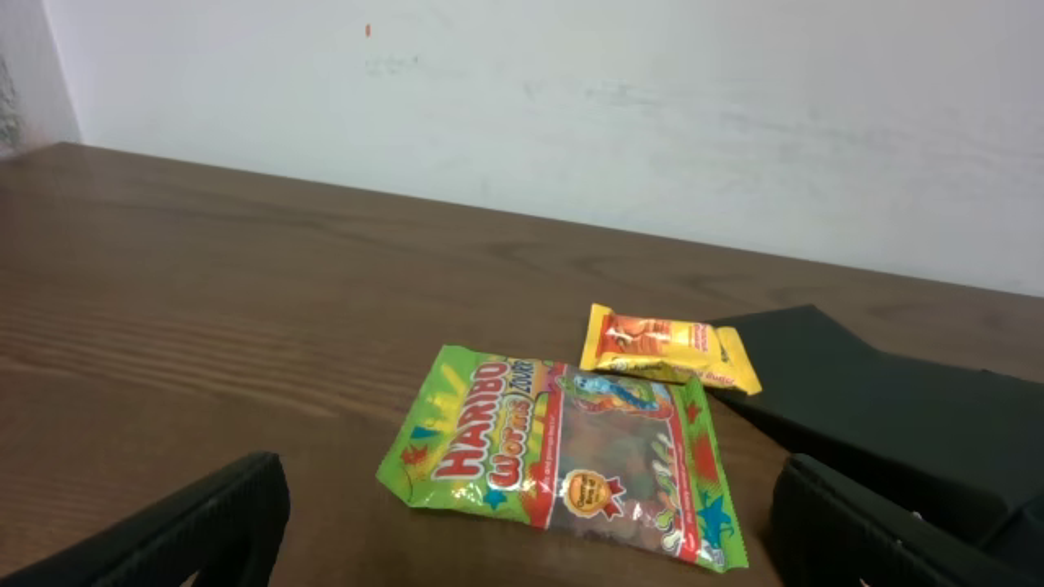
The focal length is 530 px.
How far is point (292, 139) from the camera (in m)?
0.59
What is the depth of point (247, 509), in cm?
8.4
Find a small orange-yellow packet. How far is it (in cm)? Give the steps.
Pixel: (672, 351)
Edge pixels: (586, 336), (749, 360)
Apparent span = sqrt((749 - 586)**2 + (360 - 336)**2) = 165 px
Actual span ~ 12.3 cm
Depth = focal length * actual span / apparent span = 530 * 12.3 / 165 = 39.5 cm
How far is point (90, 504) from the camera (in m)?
0.25
